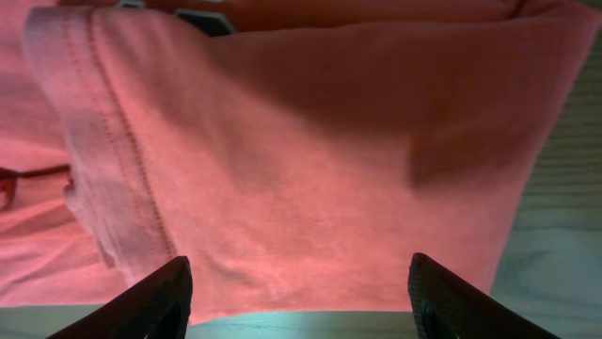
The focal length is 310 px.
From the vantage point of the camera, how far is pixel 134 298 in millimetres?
67

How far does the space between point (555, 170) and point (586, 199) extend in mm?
30

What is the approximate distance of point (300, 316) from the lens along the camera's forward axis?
7.87 inches

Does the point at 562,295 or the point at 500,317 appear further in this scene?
the point at 562,295

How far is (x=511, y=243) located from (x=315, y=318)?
0.13 m

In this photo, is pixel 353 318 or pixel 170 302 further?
pixel 353 318

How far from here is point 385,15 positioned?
12.0 cm

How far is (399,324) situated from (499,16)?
18.8 cm

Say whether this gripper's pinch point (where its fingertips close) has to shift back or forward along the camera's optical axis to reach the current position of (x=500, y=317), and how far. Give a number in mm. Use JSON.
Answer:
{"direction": "back", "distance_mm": 34}

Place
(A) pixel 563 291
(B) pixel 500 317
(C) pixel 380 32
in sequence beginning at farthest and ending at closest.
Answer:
1. (A) pixel 563 291
2. (C) pixel 380 32
3. (B) pixel 500 317

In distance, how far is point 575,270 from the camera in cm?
19.2

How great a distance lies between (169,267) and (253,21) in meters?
0.10

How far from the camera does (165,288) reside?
7.6cm

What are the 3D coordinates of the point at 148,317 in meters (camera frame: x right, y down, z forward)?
(-0.034, 0.034, 0.068)

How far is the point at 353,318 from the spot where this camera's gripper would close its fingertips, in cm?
13.2

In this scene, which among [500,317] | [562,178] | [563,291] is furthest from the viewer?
[563,291]

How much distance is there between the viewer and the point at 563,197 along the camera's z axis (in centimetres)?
16.7

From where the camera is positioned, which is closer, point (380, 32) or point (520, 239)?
point (380, 32)

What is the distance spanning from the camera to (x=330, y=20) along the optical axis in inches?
4.76

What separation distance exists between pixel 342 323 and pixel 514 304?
0.12 m

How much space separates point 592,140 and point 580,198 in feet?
0.12

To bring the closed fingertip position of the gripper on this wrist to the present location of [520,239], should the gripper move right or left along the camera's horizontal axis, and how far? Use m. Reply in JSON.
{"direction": "right", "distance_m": 0.132}

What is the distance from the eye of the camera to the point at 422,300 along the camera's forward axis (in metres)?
0.09

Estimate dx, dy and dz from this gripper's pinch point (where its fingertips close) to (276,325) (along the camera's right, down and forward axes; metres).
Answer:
(-0.015, 0.069, 0.107)

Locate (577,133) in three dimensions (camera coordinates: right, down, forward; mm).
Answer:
(139, -17, 150)

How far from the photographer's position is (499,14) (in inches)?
4.72

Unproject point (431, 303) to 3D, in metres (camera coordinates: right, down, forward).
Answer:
(0.035, 0.036, 0.080)
